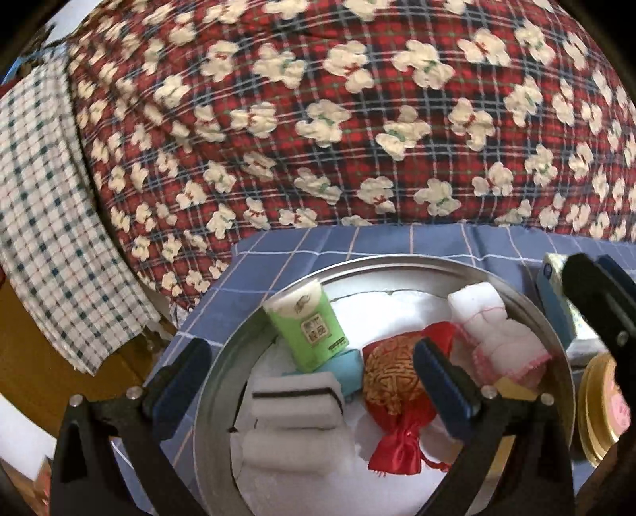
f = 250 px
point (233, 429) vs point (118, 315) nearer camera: point (233, 429)
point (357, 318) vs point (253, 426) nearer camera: point (253, 426)
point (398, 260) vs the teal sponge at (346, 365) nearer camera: the teal sponge at (346, 365)
